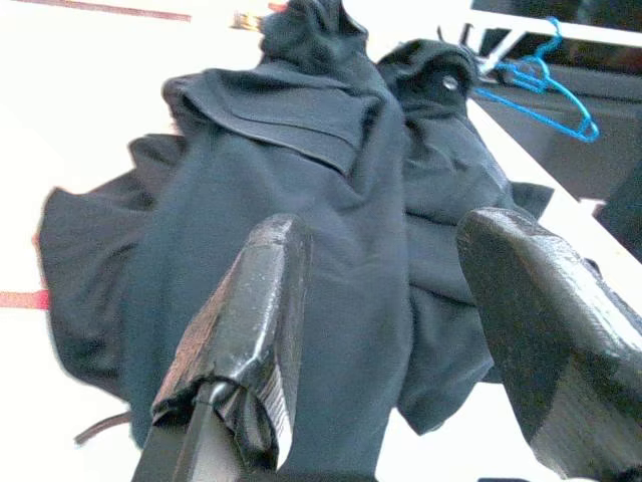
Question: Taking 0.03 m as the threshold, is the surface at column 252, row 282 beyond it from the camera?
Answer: yes

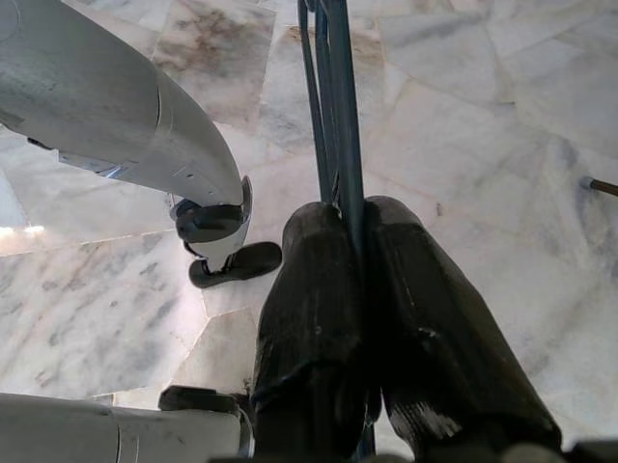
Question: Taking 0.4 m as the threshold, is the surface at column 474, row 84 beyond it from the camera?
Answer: yes

